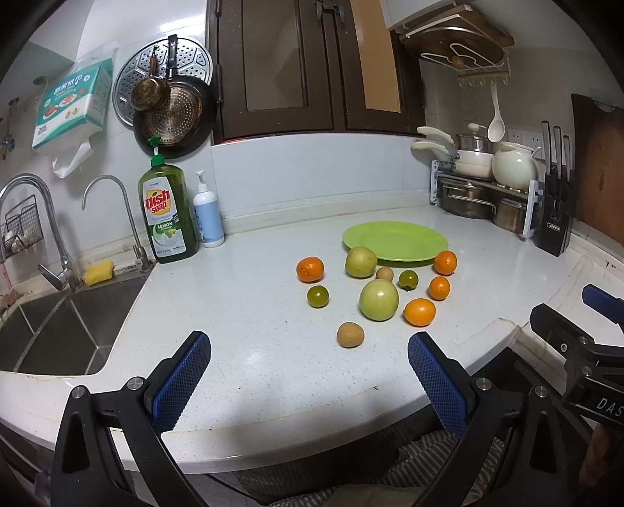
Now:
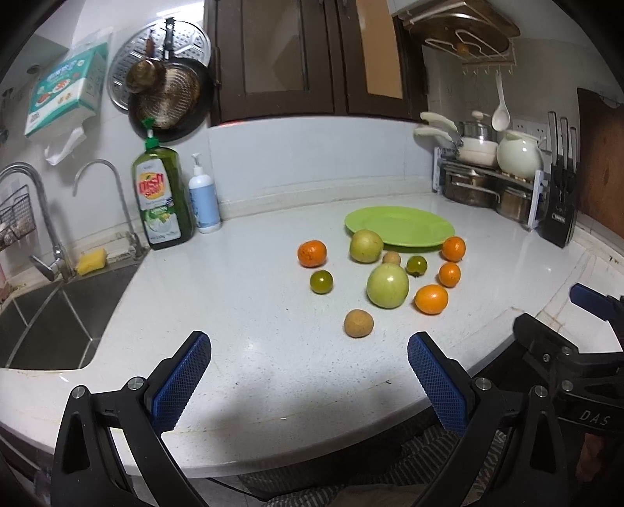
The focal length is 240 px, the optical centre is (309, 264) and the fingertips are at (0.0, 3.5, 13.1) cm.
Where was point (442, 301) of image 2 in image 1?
[429, 313]
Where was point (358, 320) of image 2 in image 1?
[349, 332]
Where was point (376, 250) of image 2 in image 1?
[370, 266]
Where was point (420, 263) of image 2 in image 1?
[411, 278]
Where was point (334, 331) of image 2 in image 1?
[328, 341]
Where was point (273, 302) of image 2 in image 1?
[273, 314]
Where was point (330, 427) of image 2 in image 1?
[323, 427]
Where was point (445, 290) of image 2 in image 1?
[433, 303]
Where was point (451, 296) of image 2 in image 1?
[439, 309]
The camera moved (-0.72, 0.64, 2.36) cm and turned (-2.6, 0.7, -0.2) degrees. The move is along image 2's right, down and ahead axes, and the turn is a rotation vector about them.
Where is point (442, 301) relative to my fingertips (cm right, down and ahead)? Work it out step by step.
Match in image 1: (429, 313)
Lens distortion: too large to triangulate
Depth by eye: about 22.7 cm
Right of the camera: about 14.2 cm
Down from the camera: about 3.9 cm
Offset = (right, down, depth) - fingertips = (14.2, 3.9, 22.7) - (0.0, 3.5, 13.1) = (14.2, 0.4, 9.6) cm
Would closing now pinch that exact spot? no
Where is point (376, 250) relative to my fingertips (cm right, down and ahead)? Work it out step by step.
Match in image 1: (370, 266)
Lens distortion: small
With the camera's turn undone = (370, 266) rotated by (2.6, -0.7, 0.2) degrees = (367, 255)
Parallax in x = 367 - 376 = -9 px, too small to triangulate
Depth by eye: about 32.9 cm
Right of the camera: about 9.5 cm
Down from the camera: about -2.0 cm
Offset = (right, down, depth) - fingertips = (9.5, -2.0, 32.9) - (0.0, 3.5, 13.1) = (9.5, -5.5, 19.8) cm
Would closing now pinch that exact spot? no
